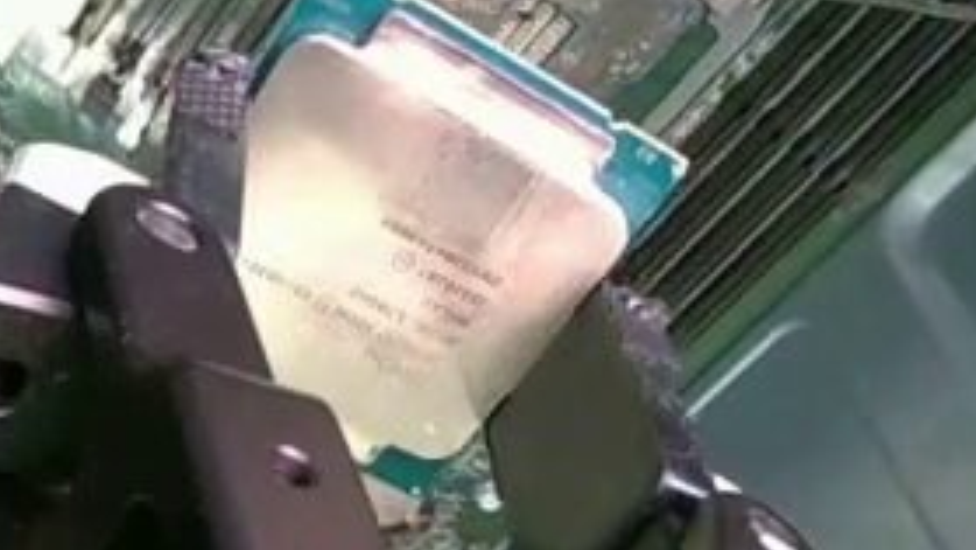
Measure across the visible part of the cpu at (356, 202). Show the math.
Actual size: about 4.1 cm
Edges: (244, 131), (557, 330)
Size in the image = sqrt((557 - 244)^2 + (330 - 131)^2) = 371 px
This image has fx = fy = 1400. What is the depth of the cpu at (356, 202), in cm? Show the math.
Depth = focal length * actual size / size in the image = 1400 * 4.1 / 371 = 15.5 cm
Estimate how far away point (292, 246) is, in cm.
14.6
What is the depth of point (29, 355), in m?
0.105
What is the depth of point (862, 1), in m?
0.286
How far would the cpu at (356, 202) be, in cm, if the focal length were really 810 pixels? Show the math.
Depth = focal length * actual size / size in the image = 810 * 4.1 / 371 = 9.0 cm
